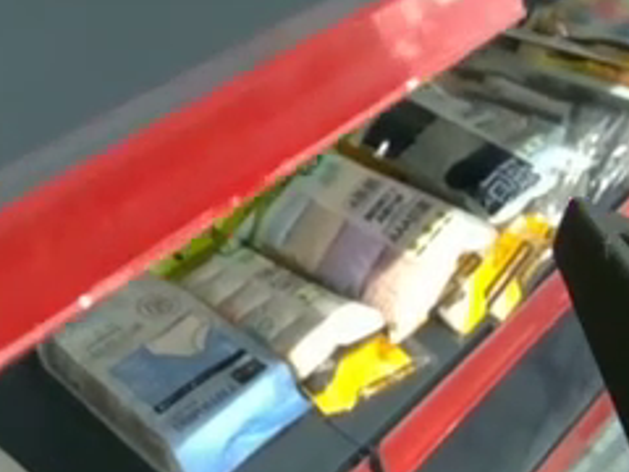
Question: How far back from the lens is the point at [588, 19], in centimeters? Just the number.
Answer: 118.3

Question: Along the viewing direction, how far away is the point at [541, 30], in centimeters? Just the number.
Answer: 114.8

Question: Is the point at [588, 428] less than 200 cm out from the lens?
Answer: Yes.

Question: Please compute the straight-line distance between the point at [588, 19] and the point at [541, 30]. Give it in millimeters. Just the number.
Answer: 77

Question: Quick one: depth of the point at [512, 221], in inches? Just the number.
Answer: 31.8

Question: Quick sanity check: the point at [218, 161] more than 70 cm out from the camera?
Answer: No.

